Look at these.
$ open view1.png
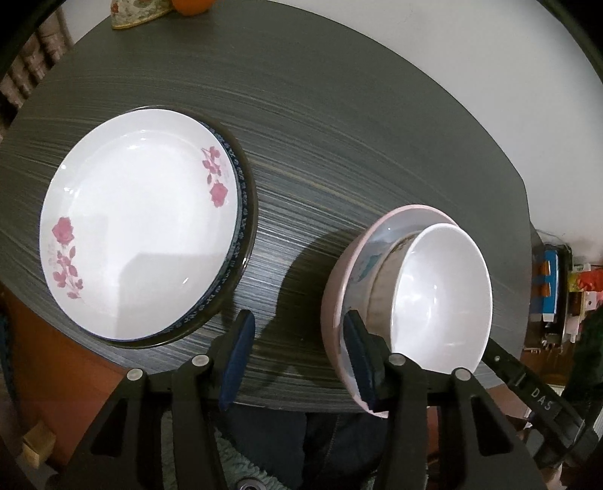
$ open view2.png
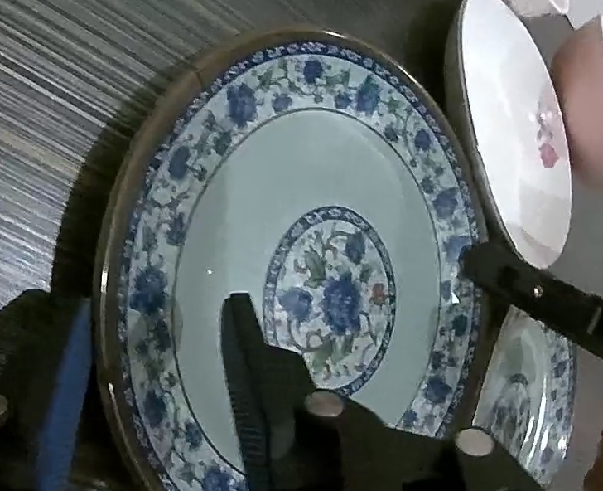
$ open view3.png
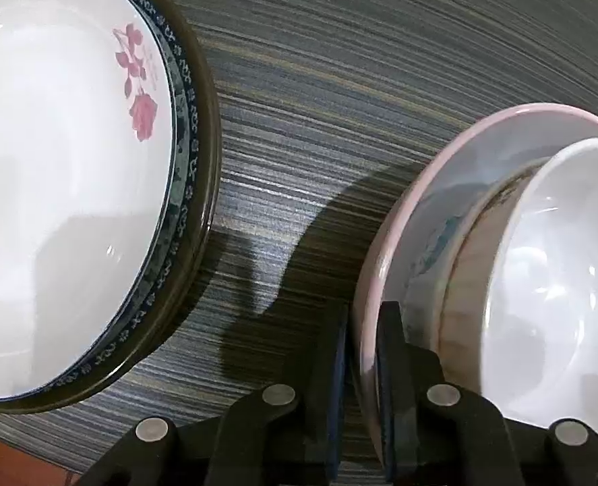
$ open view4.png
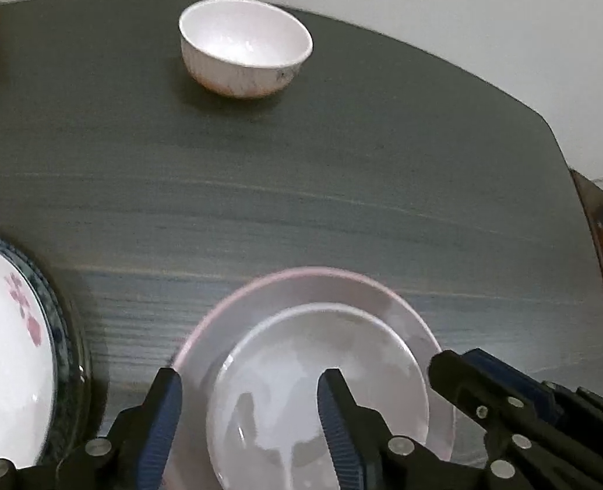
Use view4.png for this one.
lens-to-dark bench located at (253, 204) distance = 243mm
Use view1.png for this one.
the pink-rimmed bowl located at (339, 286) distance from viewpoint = 117mm
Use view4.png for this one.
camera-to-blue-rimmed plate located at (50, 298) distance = 150mm
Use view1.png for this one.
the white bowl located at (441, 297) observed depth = 153mm
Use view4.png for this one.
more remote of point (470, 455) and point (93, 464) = point (470, 455)
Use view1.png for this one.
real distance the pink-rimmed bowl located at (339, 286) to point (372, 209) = 114mm
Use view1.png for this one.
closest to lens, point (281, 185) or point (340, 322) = point (340, 322)
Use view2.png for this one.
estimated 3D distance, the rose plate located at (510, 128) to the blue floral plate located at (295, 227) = 203mm
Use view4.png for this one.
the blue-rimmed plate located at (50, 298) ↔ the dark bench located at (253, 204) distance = 144mm
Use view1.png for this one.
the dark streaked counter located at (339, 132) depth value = 201mm
